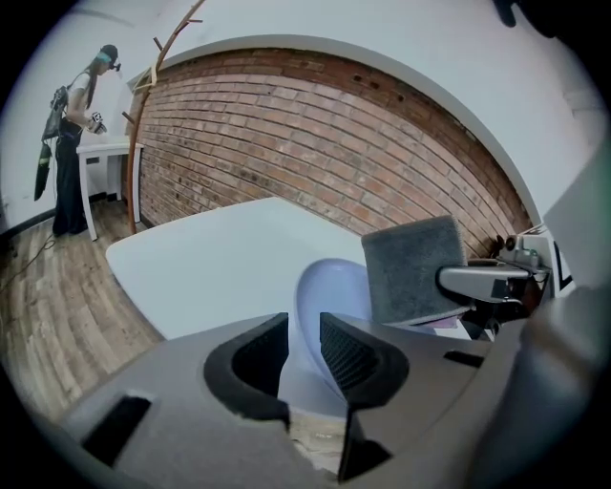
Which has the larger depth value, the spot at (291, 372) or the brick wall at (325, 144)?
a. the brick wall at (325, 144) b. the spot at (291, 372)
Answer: a
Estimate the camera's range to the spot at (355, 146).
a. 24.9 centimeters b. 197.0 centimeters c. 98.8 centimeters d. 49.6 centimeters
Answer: d
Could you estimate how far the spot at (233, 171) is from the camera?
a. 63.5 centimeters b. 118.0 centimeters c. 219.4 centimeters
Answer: a
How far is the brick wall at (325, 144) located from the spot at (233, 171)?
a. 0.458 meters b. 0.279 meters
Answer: a
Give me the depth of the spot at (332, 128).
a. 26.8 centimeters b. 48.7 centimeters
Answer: b
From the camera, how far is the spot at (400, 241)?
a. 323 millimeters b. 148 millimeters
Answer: b
